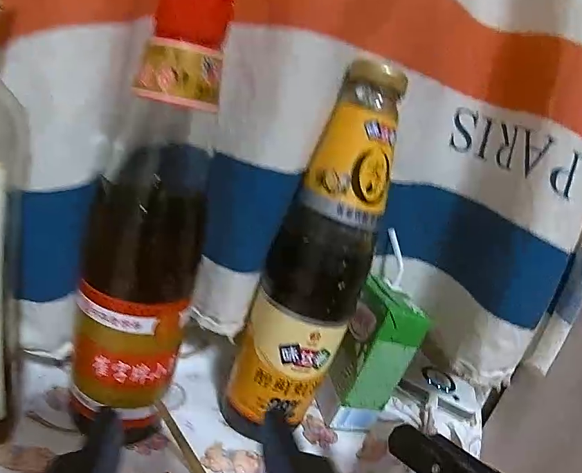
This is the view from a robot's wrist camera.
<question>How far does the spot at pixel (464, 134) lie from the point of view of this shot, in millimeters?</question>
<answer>319 mm.</answer>
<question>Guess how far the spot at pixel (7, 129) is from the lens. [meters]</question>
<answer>0.141 m.</answer>
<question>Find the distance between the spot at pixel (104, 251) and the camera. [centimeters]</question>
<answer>18.7 cm.</answer>
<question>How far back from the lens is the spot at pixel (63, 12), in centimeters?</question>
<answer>15.2 cm.</answer>
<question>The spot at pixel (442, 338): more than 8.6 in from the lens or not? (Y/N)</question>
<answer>Y.</answer>
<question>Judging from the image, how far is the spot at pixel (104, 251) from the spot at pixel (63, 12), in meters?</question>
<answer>0.117 m.</answer>
